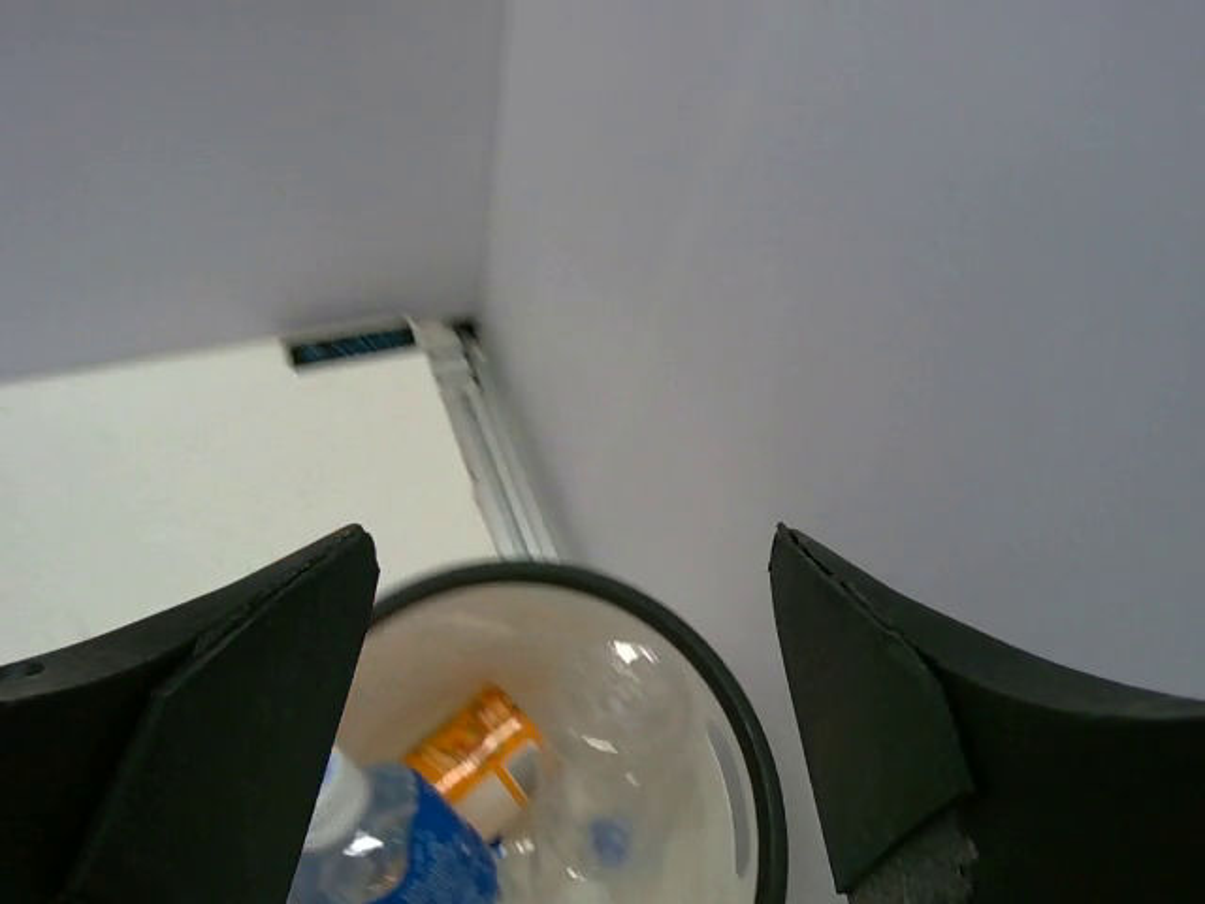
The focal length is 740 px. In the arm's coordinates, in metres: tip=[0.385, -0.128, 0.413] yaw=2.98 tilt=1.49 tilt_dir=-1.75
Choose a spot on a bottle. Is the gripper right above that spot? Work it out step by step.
Bottle: pixel (386, 842)
Where the gripper would land: (491, 794)
Offset right in the image ~ -0.041 m
Offset up in the image ~ -0.034 m
Image right, in the arm's axes = (cos(yaw), sin(yaw)) = (cos(2.98), sin(2.98)) = (-0.987, 0.161)
Image up, in the arm's axes = (-sin(yaw), cos(yaw)) = (-0.161, -0.987)
Move = offset right * image right + offset up * image up = -0.041 * (-0.987, 0.161) + (-0.034) * (-0.161, -0.987) = (0.046, 0.027) m
Target = tip + move = (0.385, -0.128) + (0.046, 0.027) = (0.431, -0.101) m
Length of the move = sqrt(0.046**2 + 0.027**2) = 0.053 m
Lined up (within 0.02 m)? 0.053 >= 0.02, so no
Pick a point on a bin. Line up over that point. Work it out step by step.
Bin: pixel (499, 622)
Where the gripper would land: (491, 794)
Offset right in the image ~ -0.006 m
Offset up in the image ~ 0.058 m
Image right, in the arm's axes = (cos(yaw), sin(yaw)) = (cos(2.98), sin(2.98)) = (-0.987, 0.161)
Image up, in the arm's axes = (-sin(yaw), cos(yaw)) = (-0.161, -0.987)
Move = offset right * image right + offset up * image up = -0.006 * (-0.987, 0.161) + 0.058 * (-0.161, -0.987) = (-0.003, -0.058) m
Target = tip + move = (0.385, -0.128) + (-0.003, -0.058) = (0.382, -0.186) m
Length of the move = sqrt((-0.003)**2 + (-0.058)**2) = 0.058 m
Lined up to begin with (within 0.02 m)? 0.058 >= 0.02, so no
